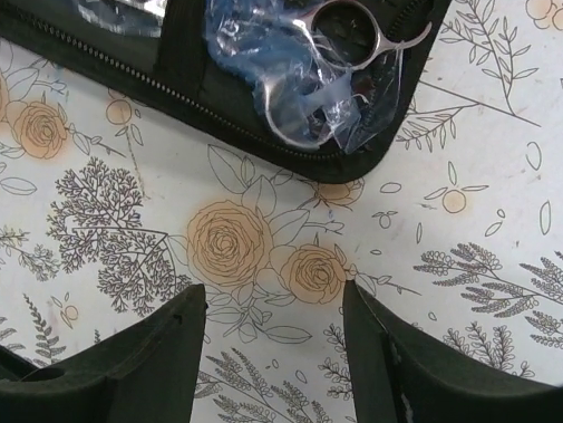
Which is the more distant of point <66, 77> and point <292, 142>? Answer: That's point <66, 77>.
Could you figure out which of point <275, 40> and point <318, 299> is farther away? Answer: Point <318, 299> lies farther out.
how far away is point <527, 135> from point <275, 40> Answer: approx 4.0 in
